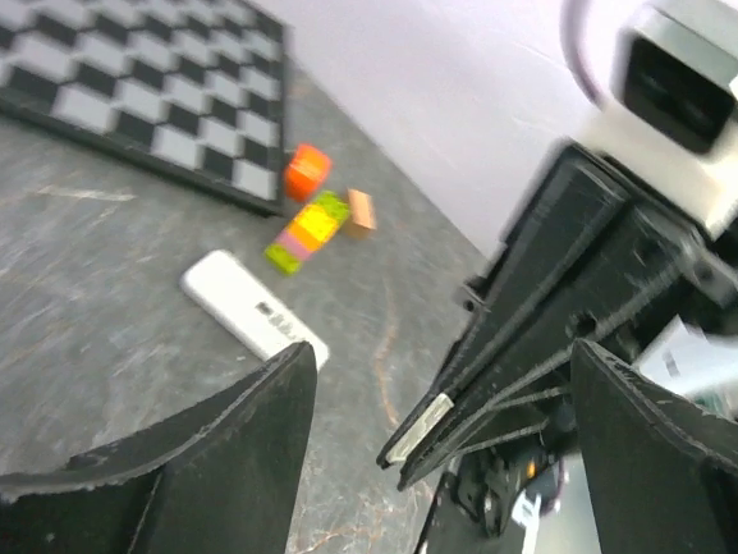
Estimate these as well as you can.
Prompt: Distance from the jaw tips to the white remote control along the approach axis? (in centimeters) No need to be exact. Use a full sentence.
Response: The axial distance from the jaws to the white remote control is 20 cm.

Prompt: Looking at this frame, should the TCP go left to align with the white remote control? True or false?
Response: true

